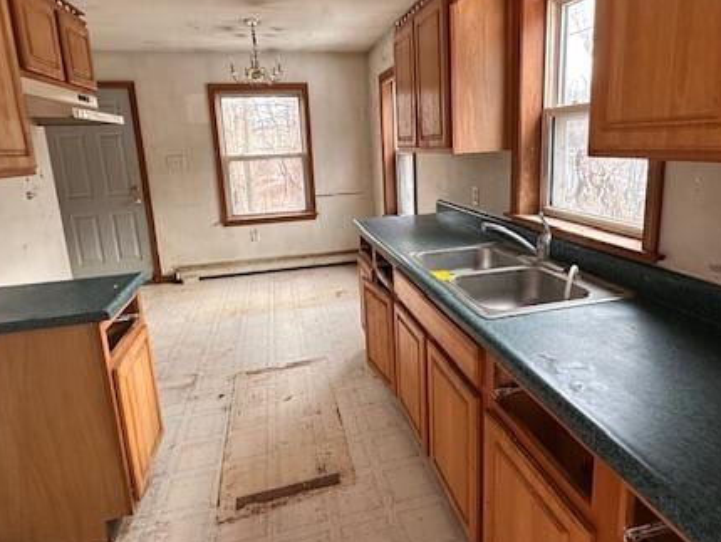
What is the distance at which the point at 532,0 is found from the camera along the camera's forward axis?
1872mm

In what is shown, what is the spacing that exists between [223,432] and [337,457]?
67 cm

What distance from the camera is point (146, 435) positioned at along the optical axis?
83.1 inches

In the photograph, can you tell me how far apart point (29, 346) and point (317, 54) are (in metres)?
4.22

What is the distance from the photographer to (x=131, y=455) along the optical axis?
190 cm

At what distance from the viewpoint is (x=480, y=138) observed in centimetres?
210

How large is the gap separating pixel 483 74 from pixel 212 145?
3625 mm

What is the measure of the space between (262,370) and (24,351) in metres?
1.60

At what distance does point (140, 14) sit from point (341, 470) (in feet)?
11.2

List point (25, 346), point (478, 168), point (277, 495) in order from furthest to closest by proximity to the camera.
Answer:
point (478, 168), point (277, 495), point (25, 346)

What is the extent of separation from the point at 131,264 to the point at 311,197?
2088mm

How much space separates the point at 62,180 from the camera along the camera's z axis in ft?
15.1

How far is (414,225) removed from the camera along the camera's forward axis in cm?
275

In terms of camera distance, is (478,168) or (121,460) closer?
(121,460)

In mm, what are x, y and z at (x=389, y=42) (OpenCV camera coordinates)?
(295, -2246, 4107)

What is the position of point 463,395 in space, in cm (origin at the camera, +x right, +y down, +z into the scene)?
(34, 39, 145)

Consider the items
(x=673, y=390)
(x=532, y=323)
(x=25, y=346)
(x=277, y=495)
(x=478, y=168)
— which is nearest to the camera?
(x=673, y=390)

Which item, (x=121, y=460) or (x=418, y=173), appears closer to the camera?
(x=121, y=460)

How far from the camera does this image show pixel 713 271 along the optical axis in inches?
46.9

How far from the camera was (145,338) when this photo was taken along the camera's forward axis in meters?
2.12

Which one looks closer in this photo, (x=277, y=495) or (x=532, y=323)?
(x=532, y=323)

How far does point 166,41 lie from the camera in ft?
13.4

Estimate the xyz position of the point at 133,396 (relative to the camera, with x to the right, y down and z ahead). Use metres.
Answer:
(-0.93, 0.51, 1.95)
